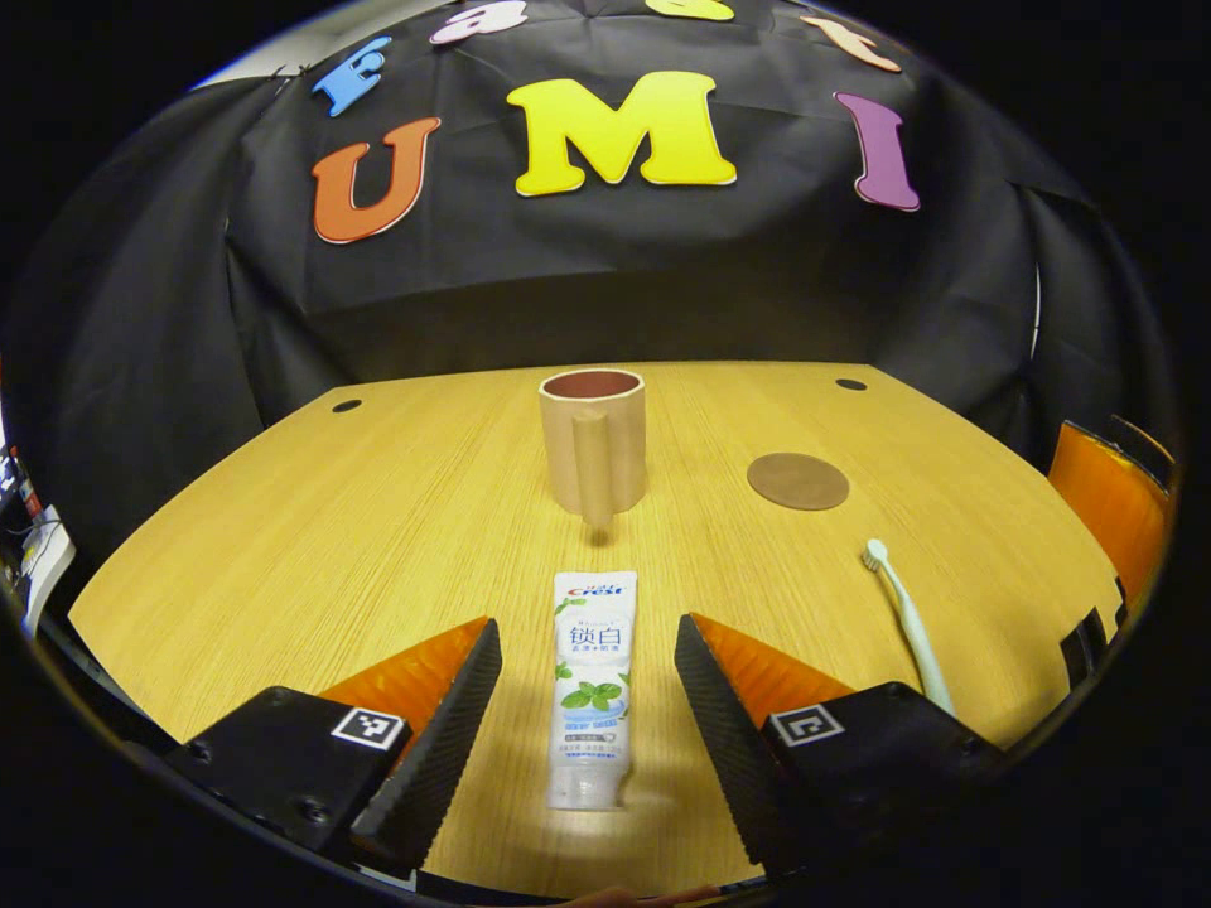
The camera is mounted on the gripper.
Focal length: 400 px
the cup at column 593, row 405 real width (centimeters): 6.2
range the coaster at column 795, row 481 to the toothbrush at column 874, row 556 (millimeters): 109
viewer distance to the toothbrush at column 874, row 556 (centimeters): 19.3
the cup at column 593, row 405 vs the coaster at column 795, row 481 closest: cup
